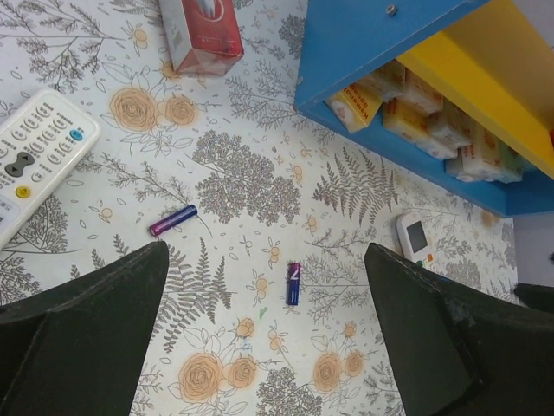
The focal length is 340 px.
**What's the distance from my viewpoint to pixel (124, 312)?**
around 0.108 meters

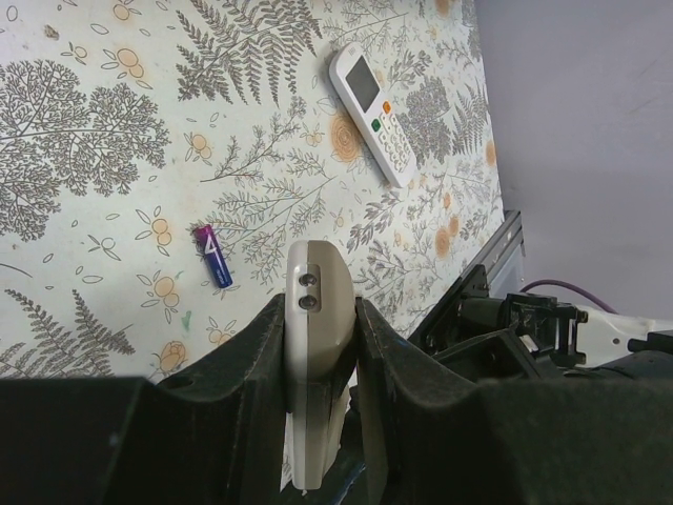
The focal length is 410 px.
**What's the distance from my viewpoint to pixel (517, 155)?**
around 0.696 meters

